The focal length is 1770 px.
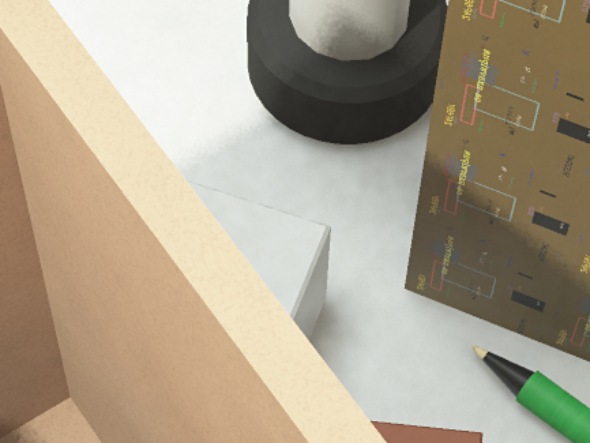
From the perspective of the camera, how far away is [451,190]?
0.558m

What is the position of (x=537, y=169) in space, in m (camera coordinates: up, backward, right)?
(0.016, -0.529, 0.073)

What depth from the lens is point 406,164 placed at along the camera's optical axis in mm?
652

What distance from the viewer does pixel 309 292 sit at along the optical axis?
579 mm

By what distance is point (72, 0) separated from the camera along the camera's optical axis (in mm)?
686

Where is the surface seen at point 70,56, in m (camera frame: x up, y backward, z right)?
(0.037, -0.405, -0.051)

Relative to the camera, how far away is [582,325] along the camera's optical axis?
0.593 m

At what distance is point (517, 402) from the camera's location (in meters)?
0.604

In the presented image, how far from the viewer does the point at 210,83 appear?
26.30 inches

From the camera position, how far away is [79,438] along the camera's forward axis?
592 mm

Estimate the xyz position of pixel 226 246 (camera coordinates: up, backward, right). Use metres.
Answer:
(-0.005, -0.381, -0.015)

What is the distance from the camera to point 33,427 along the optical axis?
59.3 cm
